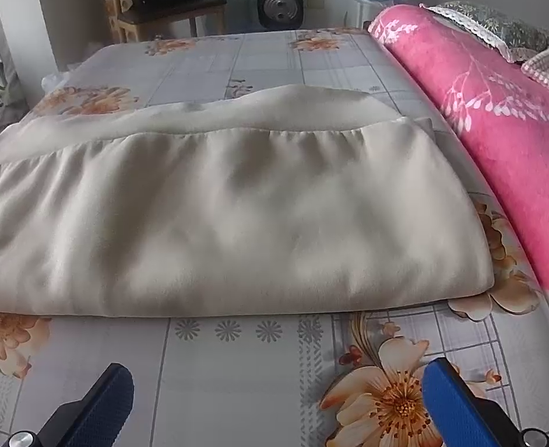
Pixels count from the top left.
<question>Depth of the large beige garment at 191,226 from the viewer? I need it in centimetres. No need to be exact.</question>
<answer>Measured from the camera, the large beige garment at 191,226 is 23 centimetres away.</answer>
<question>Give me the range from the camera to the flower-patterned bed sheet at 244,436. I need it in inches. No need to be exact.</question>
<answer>The flower-patterned bed sheet at 244,436 has a depth from the camera of 6 inches.</answer>
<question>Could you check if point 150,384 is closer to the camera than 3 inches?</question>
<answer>No</answer>
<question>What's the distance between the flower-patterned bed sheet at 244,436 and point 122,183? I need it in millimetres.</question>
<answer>The distance from the flower-patterned bed sheet at 244,436 to point 122,183 is 185 millimetres.</answer>
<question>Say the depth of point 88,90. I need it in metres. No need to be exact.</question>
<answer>From the viewpoint of this photo, point 88,90 is 0.48 metres away.</answer>
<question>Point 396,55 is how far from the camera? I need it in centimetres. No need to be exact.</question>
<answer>The camera sees point 396,55 at a depth of 60 centimetres.</answer>
